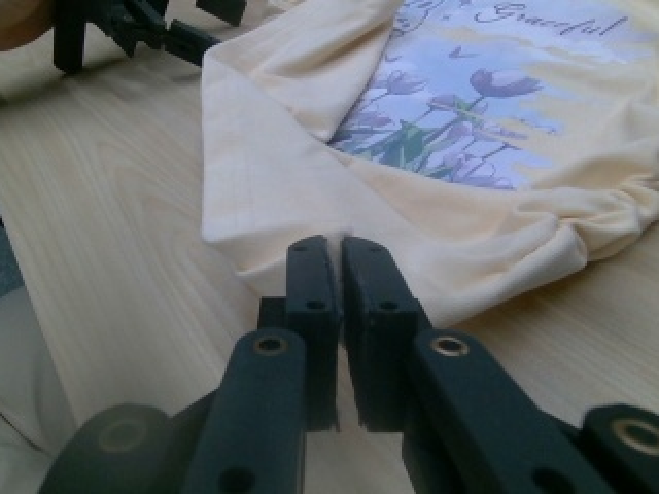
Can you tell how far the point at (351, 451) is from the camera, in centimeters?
Approximately 13.5 cm.
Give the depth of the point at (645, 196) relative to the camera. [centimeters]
Approximately 16.5 cm.
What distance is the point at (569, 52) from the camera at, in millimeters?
Approximately 259 mm.
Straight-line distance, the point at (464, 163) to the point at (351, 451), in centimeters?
Approximately 13.7 cm.
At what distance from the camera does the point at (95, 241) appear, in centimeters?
Approximately 21.8 cm.
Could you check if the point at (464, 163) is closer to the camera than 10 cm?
No.
